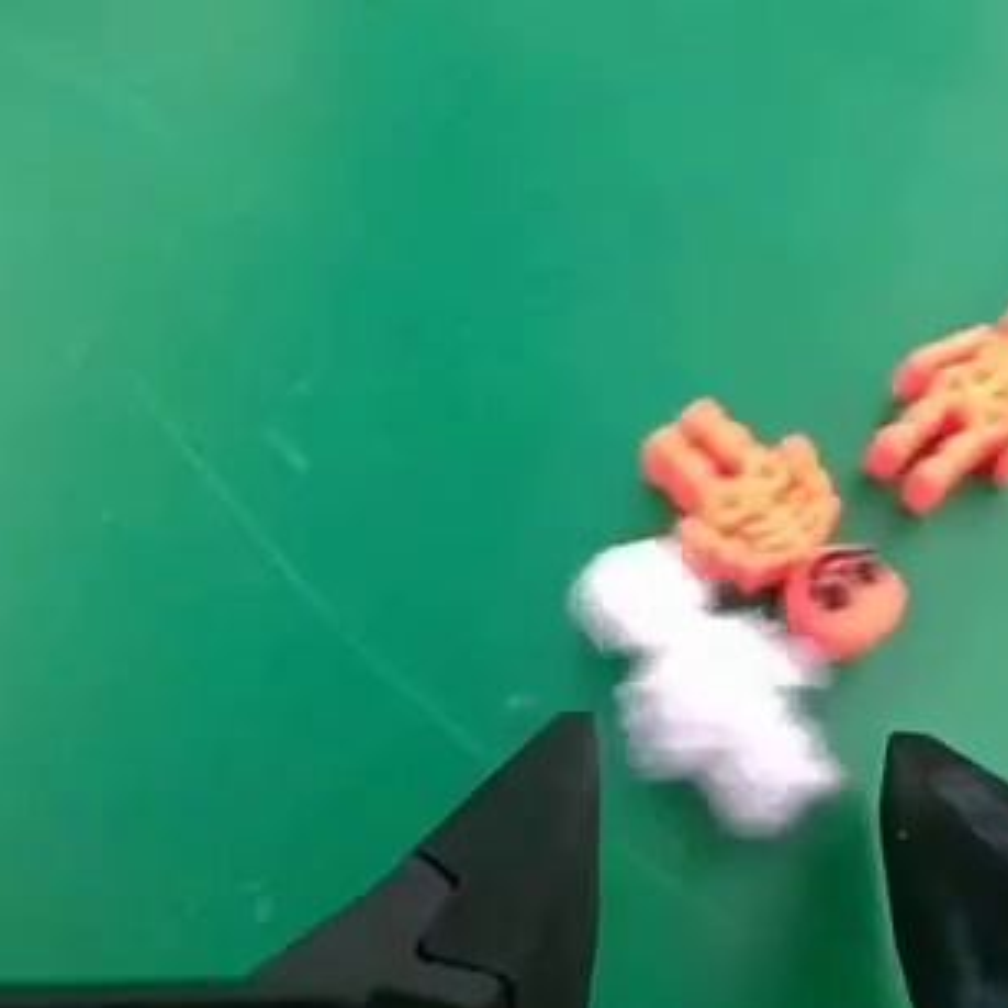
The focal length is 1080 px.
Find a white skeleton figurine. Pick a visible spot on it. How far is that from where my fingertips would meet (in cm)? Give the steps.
Where the fingertips would meet: pixel (738, 779), depth ≈ 10.9 cm
White skeleton figurine: pixel (719, 729), depth ≈ 11.7 cm
Ahead = object depth - fingertip depth = 11.7 - 10.9 = 0.8 cm
Right of the fingertips ≈ -0.1 cm
Down from the fingertips ≈ -0.4 cm
Distance = √(ahead² + right² + down²) = √(0.8² + (-0.1)² + (-0.4)²) = 0.9 cm
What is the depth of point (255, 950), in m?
0.115
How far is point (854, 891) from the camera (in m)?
0.119
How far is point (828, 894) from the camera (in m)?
0.119
